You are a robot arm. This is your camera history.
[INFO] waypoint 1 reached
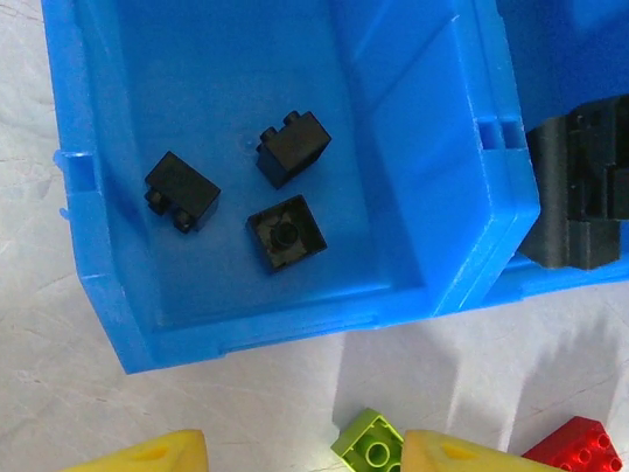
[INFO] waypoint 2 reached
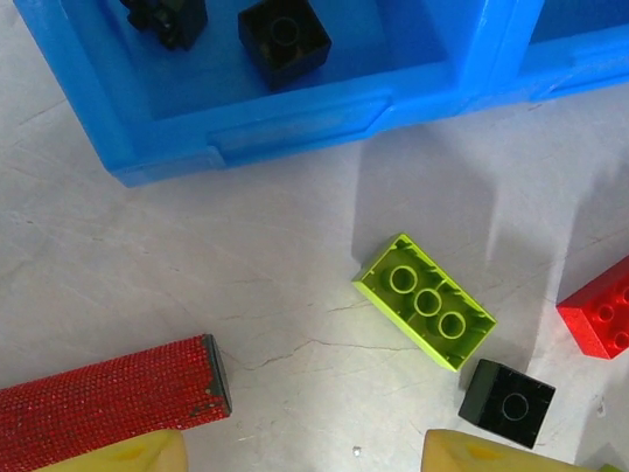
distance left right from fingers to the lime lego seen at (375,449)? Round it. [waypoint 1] Right: 4 centimetres
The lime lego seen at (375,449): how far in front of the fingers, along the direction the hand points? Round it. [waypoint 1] 12 centimetres
